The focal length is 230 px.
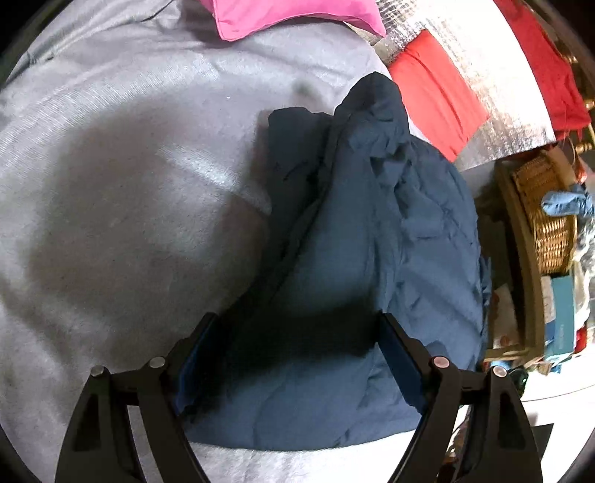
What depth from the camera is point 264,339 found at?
9.2cm

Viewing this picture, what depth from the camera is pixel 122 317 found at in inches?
3.41

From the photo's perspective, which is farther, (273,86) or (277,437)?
(273,86)

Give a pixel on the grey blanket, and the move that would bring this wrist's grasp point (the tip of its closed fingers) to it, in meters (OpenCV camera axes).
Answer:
(111, 185), offset (-0.105, -0.074, -0.038)

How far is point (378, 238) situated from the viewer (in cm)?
11.6

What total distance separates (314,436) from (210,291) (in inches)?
3.84

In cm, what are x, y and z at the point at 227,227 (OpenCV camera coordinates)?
(-4.3, -1.7, 13.6)

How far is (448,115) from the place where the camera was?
50.6cm

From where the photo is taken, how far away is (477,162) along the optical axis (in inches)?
27.78

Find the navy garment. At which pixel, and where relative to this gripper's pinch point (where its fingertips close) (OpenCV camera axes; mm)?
(372,230), offset (39, -47, -16)

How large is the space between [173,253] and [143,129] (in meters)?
0.088

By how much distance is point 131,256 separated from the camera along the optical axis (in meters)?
0.097

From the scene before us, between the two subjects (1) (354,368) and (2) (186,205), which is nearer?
(1) (354,368)

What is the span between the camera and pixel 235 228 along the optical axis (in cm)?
14.0

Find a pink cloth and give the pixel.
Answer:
(290,14)

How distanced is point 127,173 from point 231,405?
0.441 feet

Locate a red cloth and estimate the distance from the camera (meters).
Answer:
(435, 93), 0.468 meters

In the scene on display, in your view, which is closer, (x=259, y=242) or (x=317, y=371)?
(x=317, y=371)

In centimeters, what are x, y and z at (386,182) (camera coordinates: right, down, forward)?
(5.8, -4.7, 13.5)

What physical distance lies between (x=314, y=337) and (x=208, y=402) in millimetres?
56

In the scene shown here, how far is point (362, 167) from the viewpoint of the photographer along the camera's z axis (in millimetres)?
119
